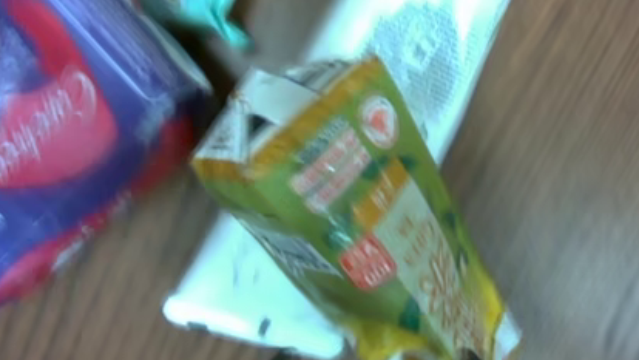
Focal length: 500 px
Operator: What's the depth to the spot at pixel (278, 5)?
A: 31.7 cm
B: 20.5 cm
Robot: B
Operator: What depth would a depth sensor at the camera report for the spot at pixel (585, 291)?
A: 12.2 cm
B: 21.4 cm
C: 37.8 cm
D: 66.5 cm
Robot: B
Operator: Could you estimate how far the spot at pixel (360, 90) is from the camera?
A: 27.3 cm
B: 3.7 cm
C: 14.1 cm
D: 7.2 cm
Robot: C
Operator: Please report the distance between the lens and the spot at pixel (36, 326).
A: 22.1 cm
B: 100.2 cm
C: 10.4 cm
D: 47.1 cm
Robot: A
Operator: If you stretched a string from the spot at pixel (360, 90) straight to the spot at pixel (585, 291), how long would it be?
A: 15.2 cm
B: 29.2 cm
Robot: A
Operator: From where this photo was taken, how far away is the spot at pixel (263, 19)?
A: 9.0 cm
B: 13.6 cm
C: 30.9 cm
D: 20.5 cm
Robot: D
Operator: Please identify which of the spot at pixel (150, 51) and the spot at pixel (615, 300) is nearest the camera.
A: the spot at pixel (150, 51)
B: the spot at pixel (615, 300)
Robot: A
